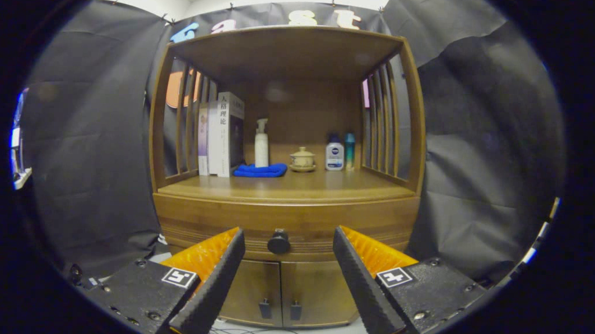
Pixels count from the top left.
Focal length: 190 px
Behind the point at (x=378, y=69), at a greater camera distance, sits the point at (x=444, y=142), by 10.8 inches.
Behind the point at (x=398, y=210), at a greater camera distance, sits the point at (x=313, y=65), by 7.4 inches.
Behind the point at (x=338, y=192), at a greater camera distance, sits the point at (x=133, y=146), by 17.4 inches.
